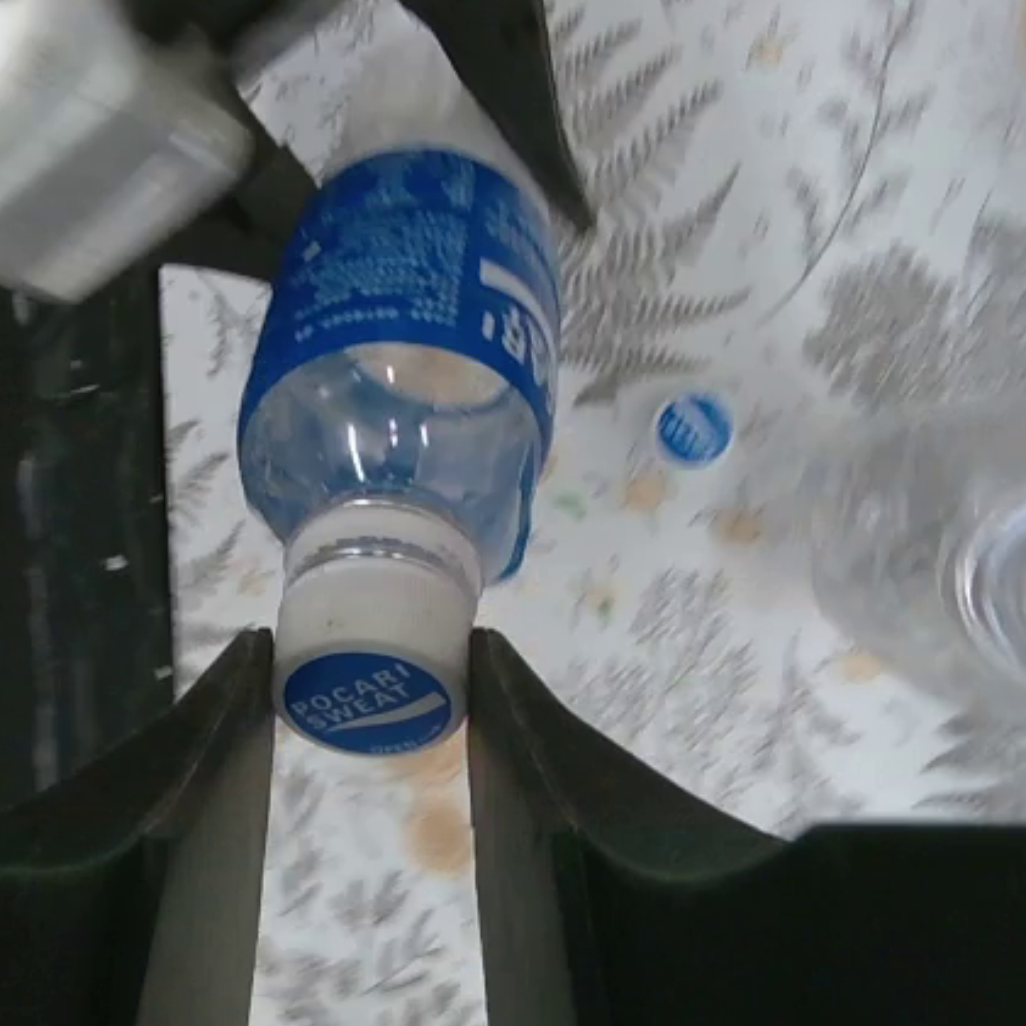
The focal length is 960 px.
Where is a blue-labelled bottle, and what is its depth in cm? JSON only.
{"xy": [400, 386], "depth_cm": 15.6}
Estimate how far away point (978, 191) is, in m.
0.31
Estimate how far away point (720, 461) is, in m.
0.34
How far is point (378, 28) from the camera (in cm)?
36.9
